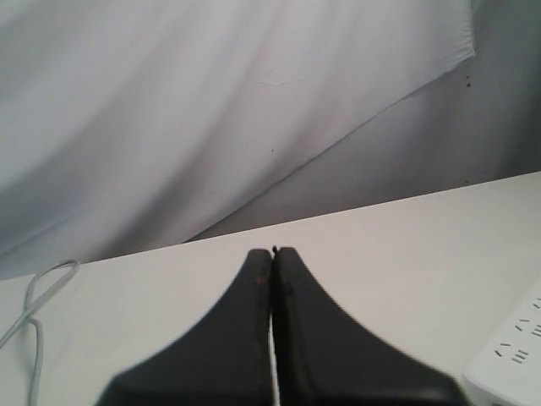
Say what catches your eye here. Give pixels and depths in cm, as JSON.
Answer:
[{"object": "power strip", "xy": [511, 364], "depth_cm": 34.4}]

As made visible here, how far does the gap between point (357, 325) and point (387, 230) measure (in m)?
0.617

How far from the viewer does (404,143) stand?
1084mm

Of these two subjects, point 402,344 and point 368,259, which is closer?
point 402,344

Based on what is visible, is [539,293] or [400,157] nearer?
[539,293]

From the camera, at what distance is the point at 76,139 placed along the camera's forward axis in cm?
89.6

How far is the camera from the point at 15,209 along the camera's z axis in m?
0.918

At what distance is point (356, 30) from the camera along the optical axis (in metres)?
0.964

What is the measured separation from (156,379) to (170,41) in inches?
35.80

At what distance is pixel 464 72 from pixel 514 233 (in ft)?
1.928

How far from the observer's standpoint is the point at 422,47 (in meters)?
1.010

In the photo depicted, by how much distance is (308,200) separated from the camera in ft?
3.514

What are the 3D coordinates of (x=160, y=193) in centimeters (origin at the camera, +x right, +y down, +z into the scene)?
(-25.4, 2.1, 97.0)

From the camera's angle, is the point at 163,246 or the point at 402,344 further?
the point at 163,246

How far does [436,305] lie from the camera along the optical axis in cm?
47.4

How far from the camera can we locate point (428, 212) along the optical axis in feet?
2.325

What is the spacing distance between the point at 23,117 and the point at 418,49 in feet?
2.937

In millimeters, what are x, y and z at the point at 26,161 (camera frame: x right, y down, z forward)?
(-514, -49, 891)
